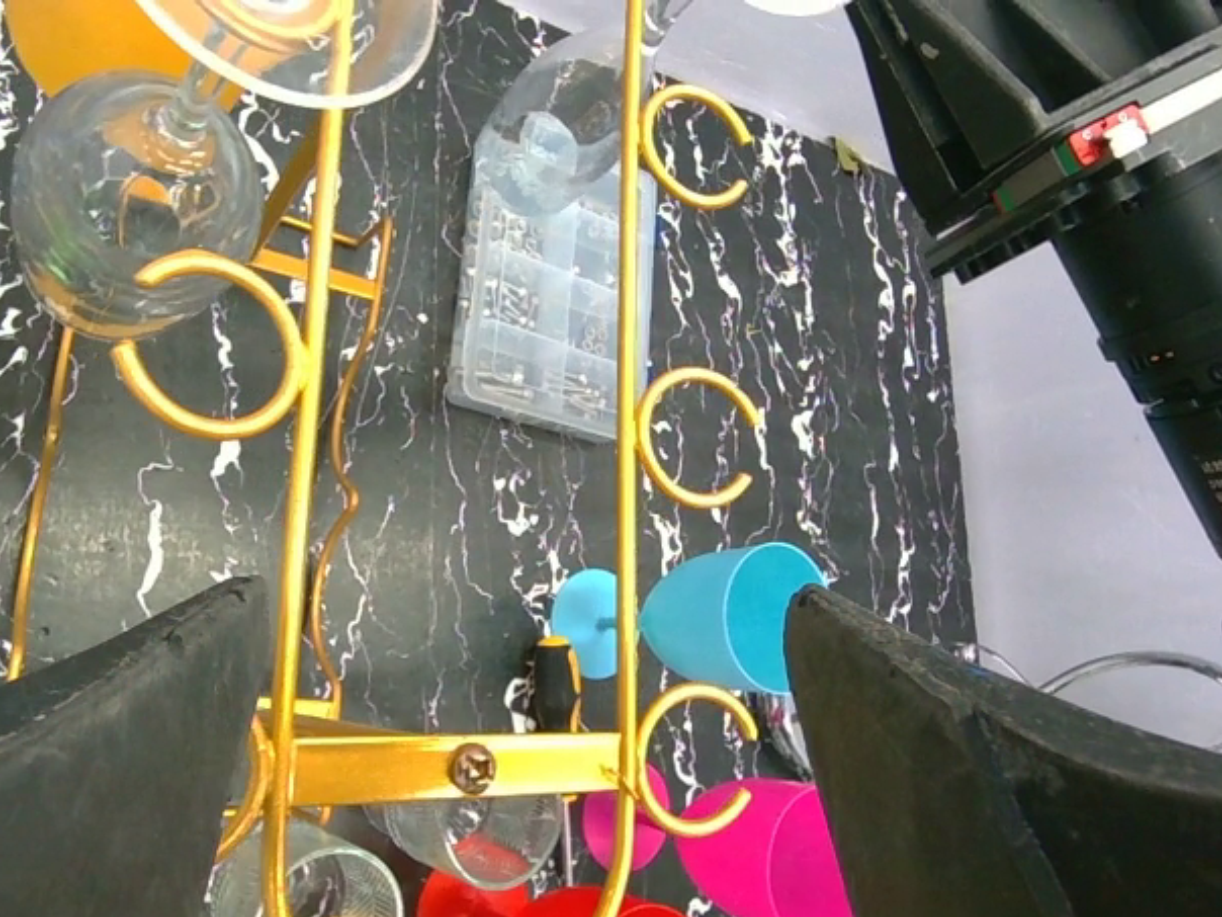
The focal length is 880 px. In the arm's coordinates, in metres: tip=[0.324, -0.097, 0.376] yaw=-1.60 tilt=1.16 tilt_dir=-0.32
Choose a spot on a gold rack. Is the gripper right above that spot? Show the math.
Gold rack: at (328, 764)
Spot straight below the gripper: (131, 643)
Error right in the picture ≈ -0.021 m (measured parallel to the ground, though from here the point appears right of the landing spot)
Error up in the picture ≈ -0.030 m
Picture right, in the arm's axes = (cos(yaw), sin(yaw)) = (cos(-1.60), sin(-1.60)) = (-0.029, -1.000)
Picture up, in the arm's axes = (-sin(yaw), cos(yaw)) = (1.000, -0.029)
Move = error right × picture right + error up × picture up = -0.021 × (-0.029, -1.000) + (-0.030) × (1.000, -0.029) = (-0.029, 0.022) m
Target = tip + move = (0.324, -0.097) + (-0.029, 0.022) = (0.295, -0.075) m
Length of the move = √((-0.029)² + 0.022²) = 0.036 m
Lined up (within 0.02 m)? 0.036 ≥ 0.02, so no
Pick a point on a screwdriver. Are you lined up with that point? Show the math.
Screwdriver: at (555, 673)
Spot straight below the gripper: (131, 643)
Error right in the picture ≈ 0.245 m
Error up in the picture ≈ -0.015 m
Picture right, in the arm's axes = (cos(yaw), sin(yaw)) = (cos(-1.60), sin(-1.60)) = (-0.029, -1.000)
Picture up, in the arm's axes = (-sin(yaw), cos(yaw)) = (1.000, -0.029)
Move = error right × picture right + error up × picture up = 0.245 × (-0.029, -1.000) + (-0.015) × (1.000, -0.029) = (-0.022, -0.245) m
Target = tip + move = (0.324, -0.097) + (-0.022, -0.245) = (0.302, -0.342) m
Length of the move = √((-0.022)² + (-0.245)²) = 0.246 m
Lined up (within 0.02 m)? 0.246 ≥ 0.02, so no
